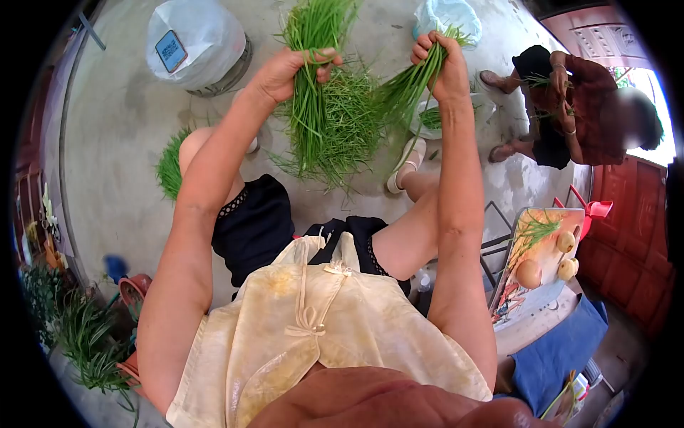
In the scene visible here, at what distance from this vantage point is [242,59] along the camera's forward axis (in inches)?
23.13

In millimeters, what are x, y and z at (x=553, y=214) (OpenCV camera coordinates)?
(582, 14, 404)

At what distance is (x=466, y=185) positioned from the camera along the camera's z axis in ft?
1.005

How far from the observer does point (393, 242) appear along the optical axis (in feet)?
1.551

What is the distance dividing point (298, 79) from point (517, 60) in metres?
0.904

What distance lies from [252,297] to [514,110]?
1.341m

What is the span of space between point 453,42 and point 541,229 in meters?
0.509

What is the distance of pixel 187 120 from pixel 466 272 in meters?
0.998

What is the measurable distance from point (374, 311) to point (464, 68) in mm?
358

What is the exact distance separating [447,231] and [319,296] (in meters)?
0.236

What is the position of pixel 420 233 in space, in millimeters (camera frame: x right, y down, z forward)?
(151, 49, 426)

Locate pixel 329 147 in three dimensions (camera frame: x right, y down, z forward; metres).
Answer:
(-0.058, -0.225, 0.776)

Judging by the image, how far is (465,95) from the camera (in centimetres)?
25.4

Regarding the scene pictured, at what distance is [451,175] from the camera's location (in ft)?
1.052

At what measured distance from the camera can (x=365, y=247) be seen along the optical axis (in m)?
0.500

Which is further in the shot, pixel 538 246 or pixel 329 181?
pixel 329 181

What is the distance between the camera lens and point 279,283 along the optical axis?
0.276 metres

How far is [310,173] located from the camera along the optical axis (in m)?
0.812

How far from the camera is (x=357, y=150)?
79.9 cm
